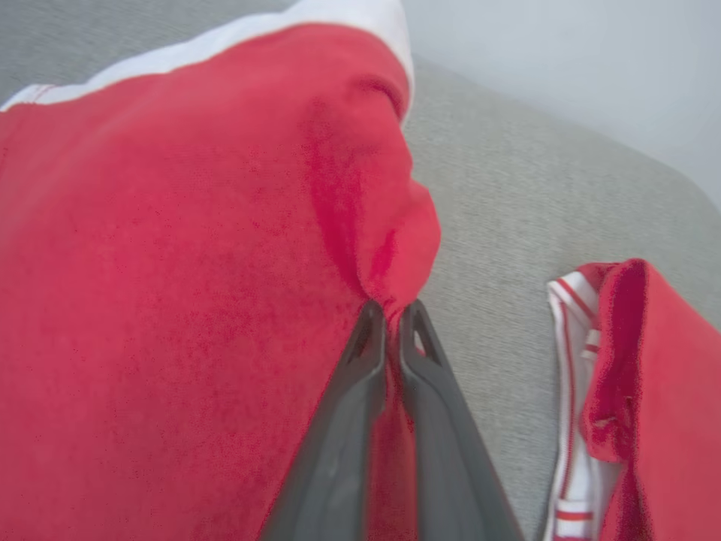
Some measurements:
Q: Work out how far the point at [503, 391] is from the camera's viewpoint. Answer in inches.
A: It's roughly 6.9 inches from the lens.
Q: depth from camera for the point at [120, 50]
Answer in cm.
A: 20.5 centimetres.
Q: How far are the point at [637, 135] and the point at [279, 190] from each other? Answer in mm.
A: Straight line: 488 millimetres.
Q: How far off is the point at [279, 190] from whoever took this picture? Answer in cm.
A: 15.1 centimetres.
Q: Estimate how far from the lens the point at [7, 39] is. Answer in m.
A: 0.192 metres.
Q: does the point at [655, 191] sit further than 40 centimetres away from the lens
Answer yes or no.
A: no
